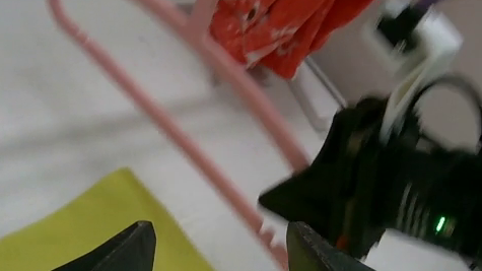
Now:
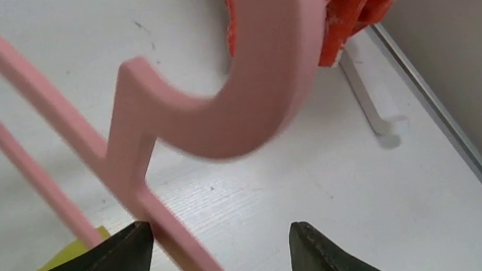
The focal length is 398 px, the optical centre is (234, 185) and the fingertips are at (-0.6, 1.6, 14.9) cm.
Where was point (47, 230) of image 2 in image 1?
[85, 171]
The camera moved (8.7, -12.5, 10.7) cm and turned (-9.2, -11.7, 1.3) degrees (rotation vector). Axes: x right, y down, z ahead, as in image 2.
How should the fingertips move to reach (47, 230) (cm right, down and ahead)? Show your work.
Match in image 1: (85, 171)
Lens distortion: small
With the camera's turn undone = (85, 171) rotated by (9.2, 11.7, -1.3) degrees = (170, 111)
Parallax in x = 170 − 47 = 123 px
Pixels from centre = 170 − 234 = -64 px
Depth = (focal length × move right − pixels from centre × move ahead) ÷ parallax = (398 × 8.7 − (-64) × 10.7) ÷ 123 = (3462.6 − (-684.8)) ÷ 123 = 4147.4 ÷ 123 = 33.7 cm
Right of the camera = (x − centre x) × depth ÷ focal length = (47 − 234) × 33.7 ÷ 398 = -15.8 cm
Down from the camera = (y − centre y) × depth ÷ focal length = (230 − 185) × 33.7 ÷ 398 = 3.8 cm
From the fingertips = (right, down, depth) − fingertips = (-15.8, 3.8, 33.7) − (-0.6, 1.6, 14.9) = (-15.2, 2.2, 18.8) cm
Would closing now pinch that exact spot? no
